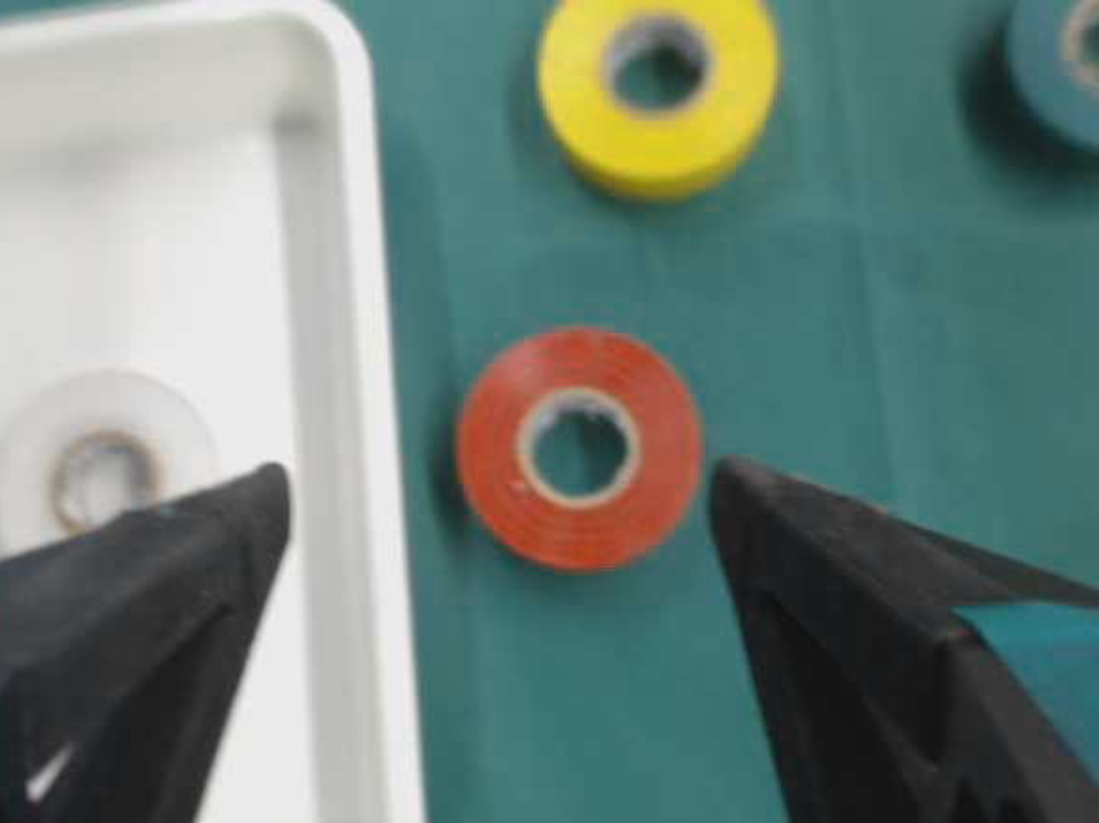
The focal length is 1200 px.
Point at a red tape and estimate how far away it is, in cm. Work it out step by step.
Pixel: (589, 369)
Opposite edges: (470, 393), (688, 502)
Span in the image = sqrt((688 - 470)**2 + (502 - 393)**2) = 244 px
Real span ~ 7.4 cm
Distance = focal length * real span / span in the image = 1200 * 7.4 / 244 = 36.4 cm
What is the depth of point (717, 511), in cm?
15.8
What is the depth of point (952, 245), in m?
0.38
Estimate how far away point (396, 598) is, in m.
0.34
